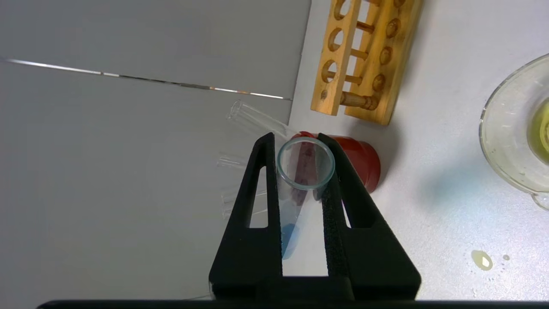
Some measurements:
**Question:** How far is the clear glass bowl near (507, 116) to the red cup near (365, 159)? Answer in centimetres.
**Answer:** 13.0

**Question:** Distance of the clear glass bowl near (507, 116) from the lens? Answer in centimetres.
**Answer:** 21.3

